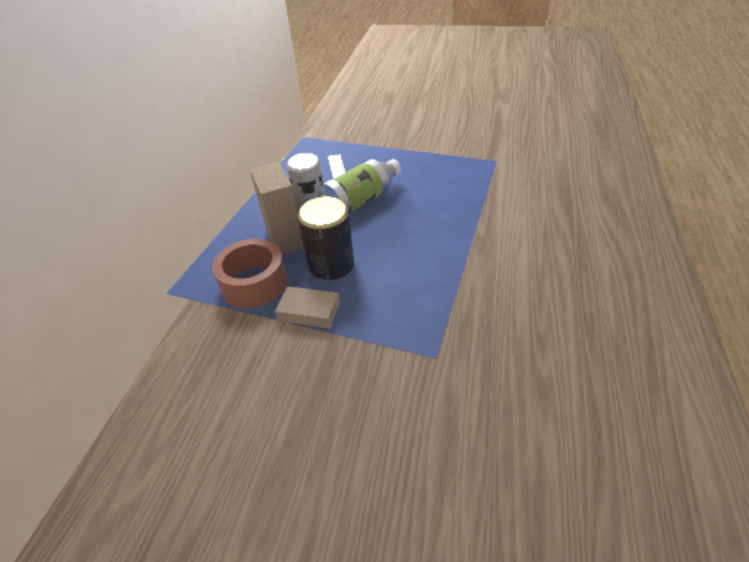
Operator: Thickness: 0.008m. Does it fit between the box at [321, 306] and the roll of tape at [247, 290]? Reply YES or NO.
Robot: YES
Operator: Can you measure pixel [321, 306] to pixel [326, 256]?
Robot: roughly 0.077m
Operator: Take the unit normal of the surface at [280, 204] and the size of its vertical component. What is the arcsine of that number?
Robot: roughly 0 deg
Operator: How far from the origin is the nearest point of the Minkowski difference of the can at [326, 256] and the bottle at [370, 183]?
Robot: roughly 0.071m
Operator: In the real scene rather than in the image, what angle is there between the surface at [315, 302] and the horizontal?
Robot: roughly 0 deg
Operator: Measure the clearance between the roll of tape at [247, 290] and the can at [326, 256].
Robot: roughly 0.035m
